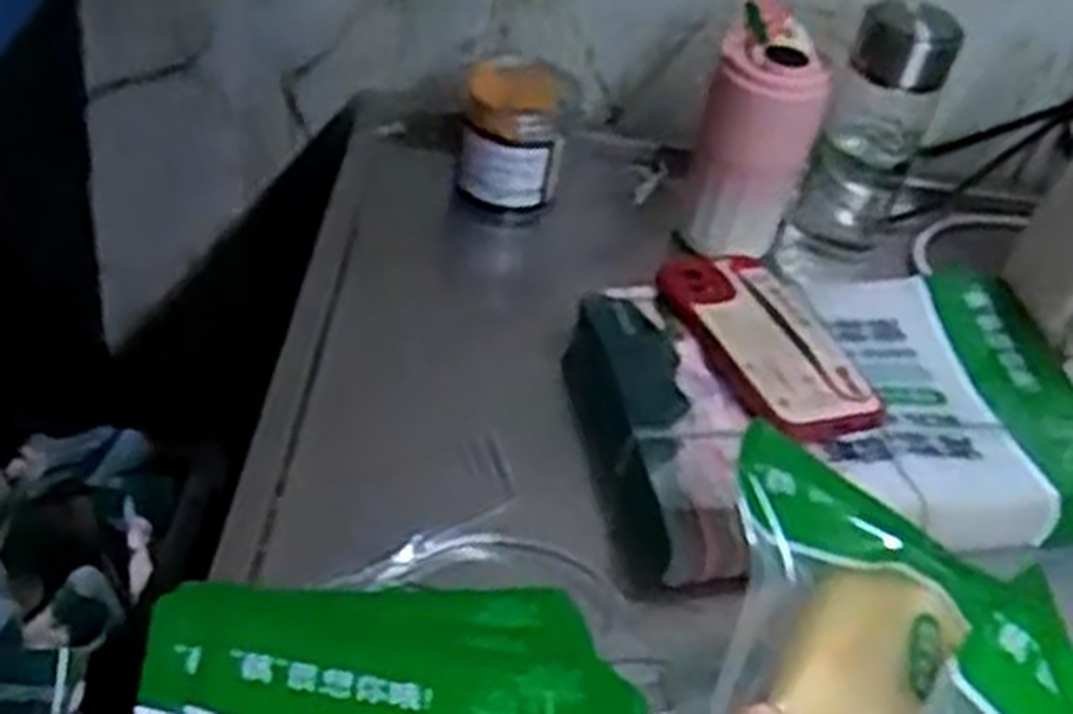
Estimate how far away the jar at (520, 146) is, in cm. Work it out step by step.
Edges: (512, 58), (512, 217)
Real span ≈ 11.7 cm
Span in the image = 217 - 58 = 159 px
Focal length ≈ 1300 px
Depth = focal length · real span / span in the image = 1300 · 11.7 / 159 = 95.7 cm
